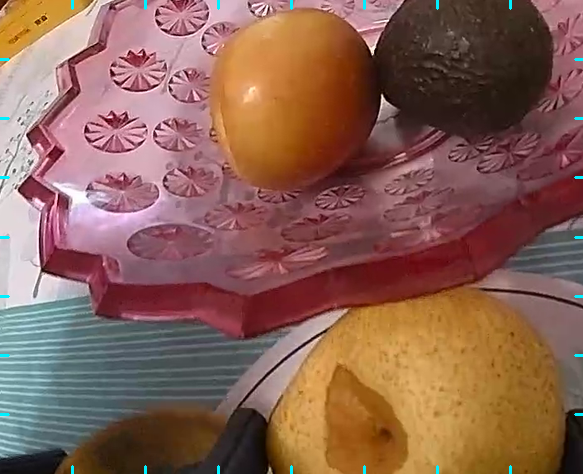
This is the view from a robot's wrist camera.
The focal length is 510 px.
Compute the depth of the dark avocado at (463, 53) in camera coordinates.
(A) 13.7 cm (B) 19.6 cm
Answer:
(A)
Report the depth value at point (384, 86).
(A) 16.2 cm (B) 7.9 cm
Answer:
(A)
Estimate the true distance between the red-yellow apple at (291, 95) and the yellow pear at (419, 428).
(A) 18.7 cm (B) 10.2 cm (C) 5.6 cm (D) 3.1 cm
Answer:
(B)
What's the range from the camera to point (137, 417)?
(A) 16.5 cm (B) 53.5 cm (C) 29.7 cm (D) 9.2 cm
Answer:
(A)
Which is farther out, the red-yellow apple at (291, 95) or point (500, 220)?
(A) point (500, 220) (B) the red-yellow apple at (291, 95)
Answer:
(B)
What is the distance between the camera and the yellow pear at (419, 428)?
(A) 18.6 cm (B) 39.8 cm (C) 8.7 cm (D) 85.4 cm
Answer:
(C)
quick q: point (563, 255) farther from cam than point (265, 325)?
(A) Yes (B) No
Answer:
(A)
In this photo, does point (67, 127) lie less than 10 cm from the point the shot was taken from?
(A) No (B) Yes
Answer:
(A)
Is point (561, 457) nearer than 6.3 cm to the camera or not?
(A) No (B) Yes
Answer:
(A)
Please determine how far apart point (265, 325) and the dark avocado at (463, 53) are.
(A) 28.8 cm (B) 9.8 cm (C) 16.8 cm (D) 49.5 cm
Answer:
(B)
